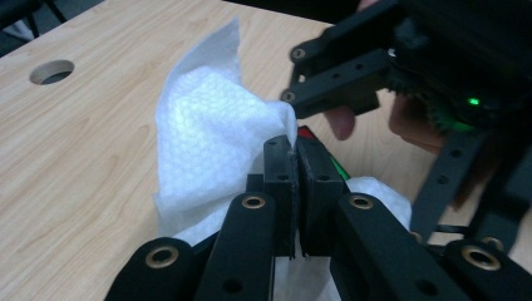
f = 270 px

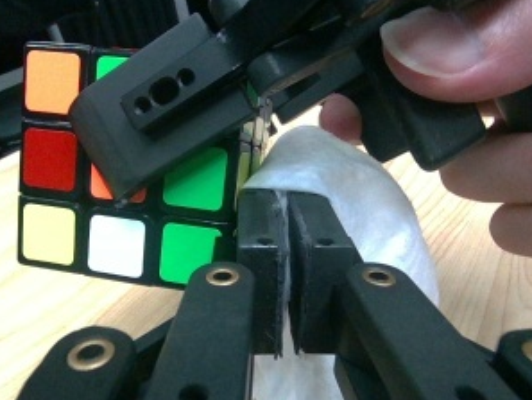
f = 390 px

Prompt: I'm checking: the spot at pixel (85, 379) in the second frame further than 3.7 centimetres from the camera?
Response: yes

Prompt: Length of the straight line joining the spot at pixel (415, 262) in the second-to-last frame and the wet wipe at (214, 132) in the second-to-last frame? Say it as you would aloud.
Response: eight centimetres

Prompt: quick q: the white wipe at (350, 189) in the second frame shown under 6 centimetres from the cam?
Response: no

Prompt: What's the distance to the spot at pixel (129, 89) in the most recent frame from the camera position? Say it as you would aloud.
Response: seven centimetres

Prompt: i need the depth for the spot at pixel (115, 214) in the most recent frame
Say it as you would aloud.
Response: eight centimetres

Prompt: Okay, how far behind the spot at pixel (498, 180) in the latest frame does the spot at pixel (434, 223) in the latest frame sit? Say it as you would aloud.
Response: sixteen centimetres

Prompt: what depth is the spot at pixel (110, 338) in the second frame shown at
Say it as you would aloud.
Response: seven centimetres

